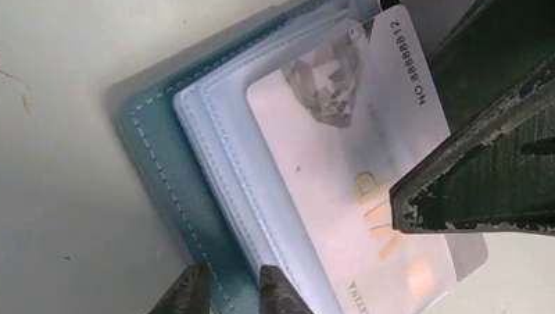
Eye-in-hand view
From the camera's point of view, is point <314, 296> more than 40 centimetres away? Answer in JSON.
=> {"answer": false}
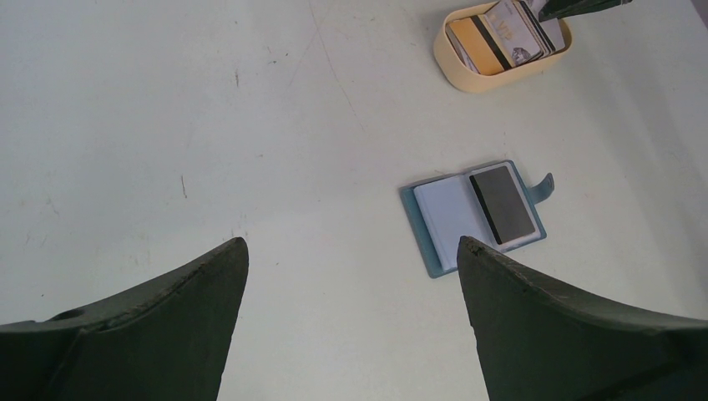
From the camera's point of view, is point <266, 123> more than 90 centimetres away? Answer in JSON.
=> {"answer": false}
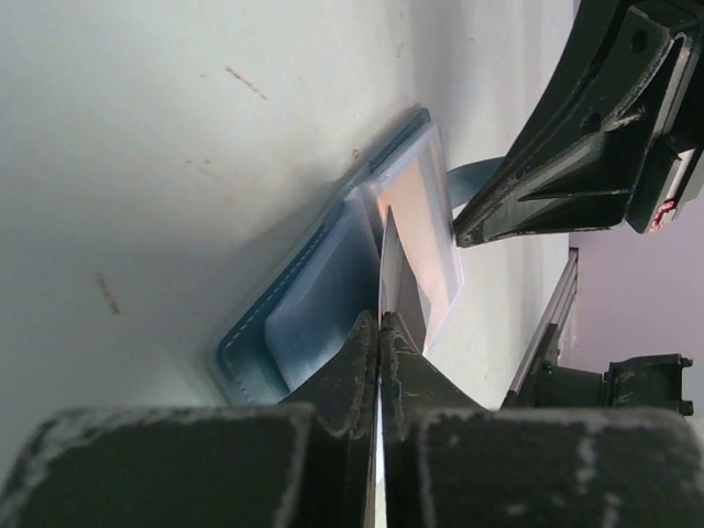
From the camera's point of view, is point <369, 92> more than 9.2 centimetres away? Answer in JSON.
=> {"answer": true}
